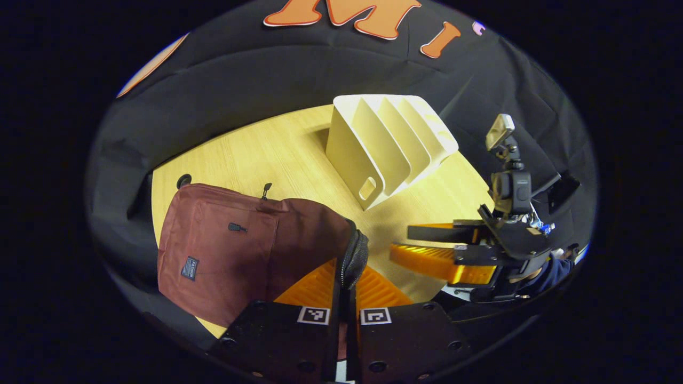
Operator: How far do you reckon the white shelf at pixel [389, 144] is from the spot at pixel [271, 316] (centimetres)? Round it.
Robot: The distance of the white shelf at pixel [389, 144] from the spot at pixel [271, 316] is about 39 centimeters.
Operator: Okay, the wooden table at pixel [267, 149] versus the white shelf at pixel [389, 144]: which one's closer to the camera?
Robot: The nearer to the camera, of the wooden table at pixel [267, 149] and the white shelf at pixel [389, 144], is the white shelf.
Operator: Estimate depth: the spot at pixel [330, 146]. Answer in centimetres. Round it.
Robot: The camera sees the spot at pixel [330, 146] at a depth of 44 centimeters.
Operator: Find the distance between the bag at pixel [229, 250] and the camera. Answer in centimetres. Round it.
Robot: Looking through the camera, the bag at pixel [229, 250] is about 22 centimeters away.
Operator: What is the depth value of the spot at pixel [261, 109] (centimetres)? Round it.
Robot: The distance between the lens and the spot at pixel [261, 109] is 42 centimeters.
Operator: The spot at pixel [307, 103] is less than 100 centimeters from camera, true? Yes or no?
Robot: yes
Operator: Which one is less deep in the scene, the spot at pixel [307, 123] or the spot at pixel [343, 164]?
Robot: In the comparison between the spot at pixel [307, 123] and the spot at pixel [343, 164], the closer to the camera is the spot at pixel [343, 164].
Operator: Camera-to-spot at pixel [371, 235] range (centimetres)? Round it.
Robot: The spot at pixel [371, 235] is at a depth of 39 centimeters.
